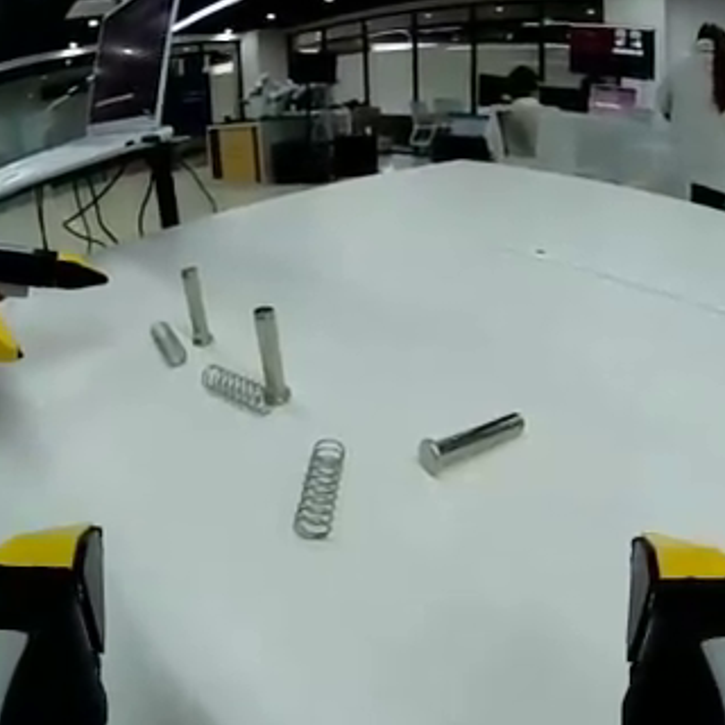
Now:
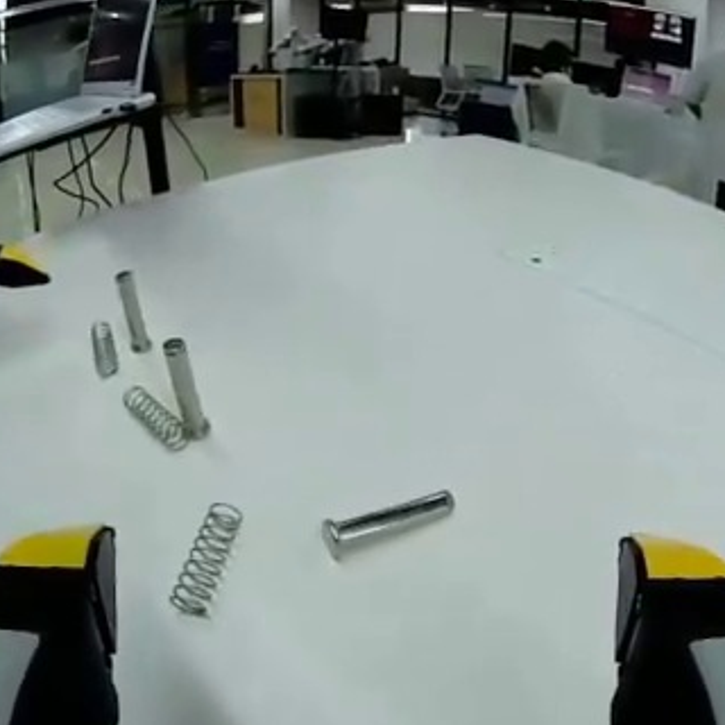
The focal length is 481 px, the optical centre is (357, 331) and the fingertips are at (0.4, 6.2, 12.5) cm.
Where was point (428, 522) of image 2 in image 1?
[506, 440]
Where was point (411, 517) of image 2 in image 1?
[492, 437]
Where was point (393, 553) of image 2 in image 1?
[482, 468]
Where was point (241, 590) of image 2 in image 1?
[354, 511]
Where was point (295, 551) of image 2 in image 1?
[398, 474]
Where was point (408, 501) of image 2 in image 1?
[488, 422]
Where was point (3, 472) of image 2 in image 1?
[78, 452]
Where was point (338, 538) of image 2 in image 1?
[438, 455]
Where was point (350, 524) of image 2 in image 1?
[446, 443]
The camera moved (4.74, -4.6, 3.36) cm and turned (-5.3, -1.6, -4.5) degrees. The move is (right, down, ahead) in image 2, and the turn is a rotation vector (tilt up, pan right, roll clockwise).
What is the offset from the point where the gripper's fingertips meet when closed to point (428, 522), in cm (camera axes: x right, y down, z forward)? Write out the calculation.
In image 1: (506, 440)
Lens distortion: small
Corrected for the turn = (506, 440) rotated by (5.3, 1.6, 4.5) degrees = (511, 407)
Disparity in y = 407 - 522 = -115 px
Pixels from centre = 407 - 331 = 76 px
Depth = (focal length * move down - pixels from centre * move ahead) / disparity = (481 * (-4.6) - 76 * 3.36) / (-115) = (-2212.6 - 255.36) / (-115) = -2467.96 / (-115) = 21.5 cm
Right of the camera: about 3.4 cm
Down from the camera: about 9.1 cm
From the fingertips = (right, down, depth) - fingertips = (3.4, 9.1, 21.5) - (0.4, 6.2, 12.5) = (3.0, 2.9, 9.0) cm
If I closed now, would that point be between the fingertips? no
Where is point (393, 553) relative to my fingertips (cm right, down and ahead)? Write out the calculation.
In image 1: (482, 468)
Lens distortion: too large to triangulate
Estimated depth: about 19.0 cm
Right of the camera: about 1.5 cm
Down from the camera: about 9.5 cm
From the fingertips = (right, down, depth) - fingertips = (1.5, 9.5, 19.0) - (0.4, 6.2, 12.5) = (1.1, 3.3, 6.5) cm
If I closed now, would that point be between the fingertips? no
